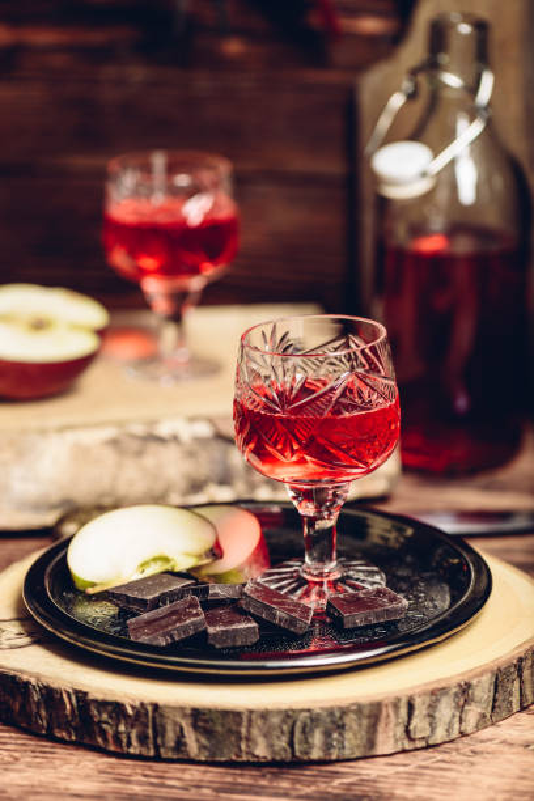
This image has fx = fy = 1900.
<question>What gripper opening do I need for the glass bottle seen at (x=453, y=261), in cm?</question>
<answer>7.5 centimeters</answer>
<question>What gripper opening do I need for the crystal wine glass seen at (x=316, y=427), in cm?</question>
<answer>6.6 centimeters</answer>
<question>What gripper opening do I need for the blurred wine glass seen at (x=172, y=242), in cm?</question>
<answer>7.3 centimeters</answer>
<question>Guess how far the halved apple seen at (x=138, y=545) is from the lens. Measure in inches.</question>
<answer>31.3 inches</answer>
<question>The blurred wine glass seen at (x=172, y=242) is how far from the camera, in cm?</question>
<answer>101.1 centimeters</answer>
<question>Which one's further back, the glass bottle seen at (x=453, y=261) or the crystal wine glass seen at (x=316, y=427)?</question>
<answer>The glass bottle</answer>
